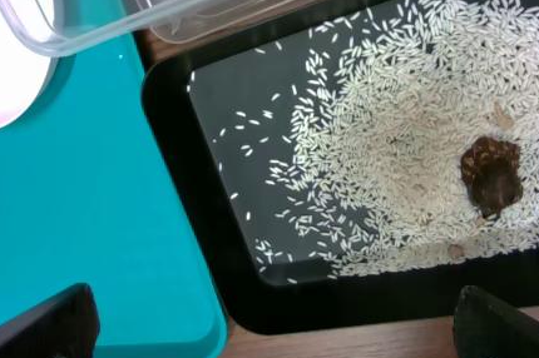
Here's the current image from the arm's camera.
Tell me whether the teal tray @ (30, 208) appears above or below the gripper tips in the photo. Above
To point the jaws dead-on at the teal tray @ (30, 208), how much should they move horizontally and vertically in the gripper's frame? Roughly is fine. Left by 20 cm / down by 11 cm
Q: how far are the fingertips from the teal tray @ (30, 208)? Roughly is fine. Around 31 cm
